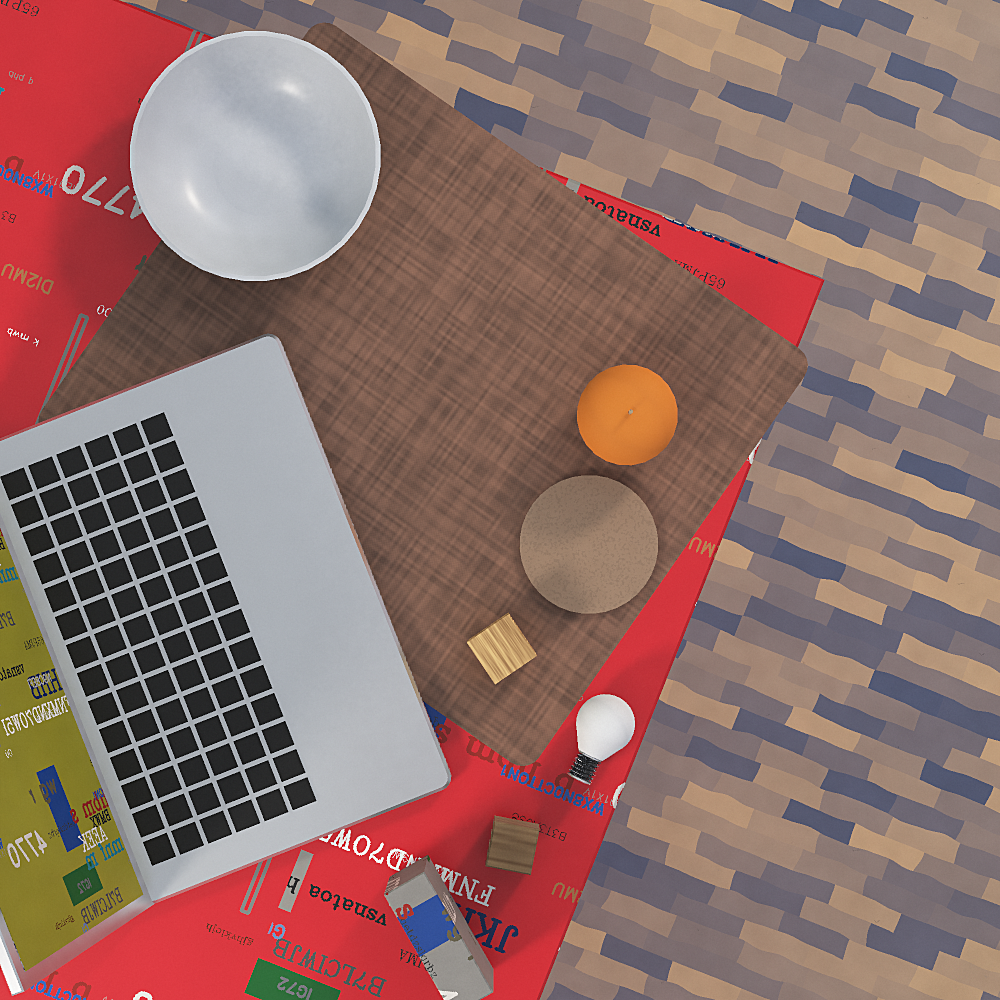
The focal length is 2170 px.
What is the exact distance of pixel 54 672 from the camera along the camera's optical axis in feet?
4.444

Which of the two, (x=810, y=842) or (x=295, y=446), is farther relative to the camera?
(x=810, y=842)

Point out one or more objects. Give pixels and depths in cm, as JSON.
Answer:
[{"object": "cube", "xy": [501, 648], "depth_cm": 134.7}]

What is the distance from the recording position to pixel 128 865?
135.1 centimetres

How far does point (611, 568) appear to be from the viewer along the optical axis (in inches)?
54.13

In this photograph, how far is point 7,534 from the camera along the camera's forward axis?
1.366 m

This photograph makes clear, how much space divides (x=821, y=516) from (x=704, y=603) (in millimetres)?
151

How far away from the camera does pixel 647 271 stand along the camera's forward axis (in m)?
1.382

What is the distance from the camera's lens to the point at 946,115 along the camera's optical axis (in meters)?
2.246

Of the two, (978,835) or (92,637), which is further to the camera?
(978,835)

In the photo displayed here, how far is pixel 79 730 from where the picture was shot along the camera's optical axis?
1.358 m

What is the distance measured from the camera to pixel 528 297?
1.382 m

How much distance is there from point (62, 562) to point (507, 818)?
0.324 meters

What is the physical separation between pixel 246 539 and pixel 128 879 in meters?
0.223

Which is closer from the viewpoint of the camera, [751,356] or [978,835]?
[751,356]

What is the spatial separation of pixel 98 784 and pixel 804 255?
113.9 centimetres

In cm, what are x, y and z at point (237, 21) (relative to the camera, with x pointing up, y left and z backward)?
(49.6, 27.2, -224.7)

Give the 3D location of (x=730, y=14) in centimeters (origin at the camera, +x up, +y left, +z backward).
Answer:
(50.3, -23.9, -224.7)
